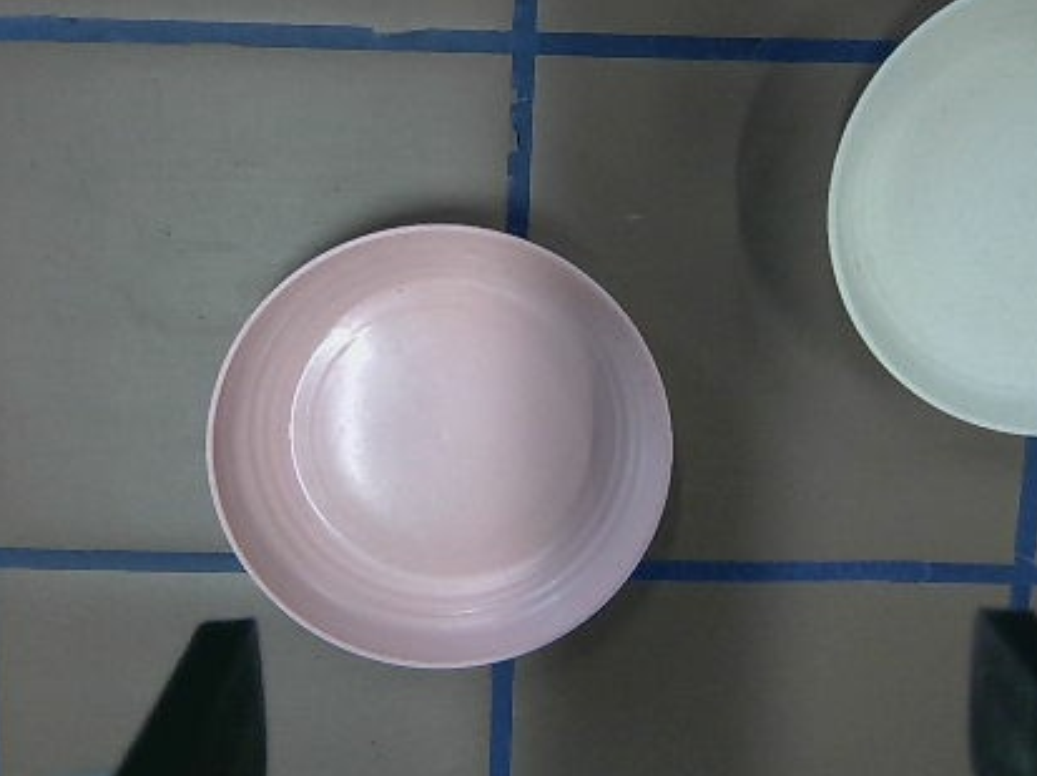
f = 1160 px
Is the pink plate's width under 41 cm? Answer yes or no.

Yes.

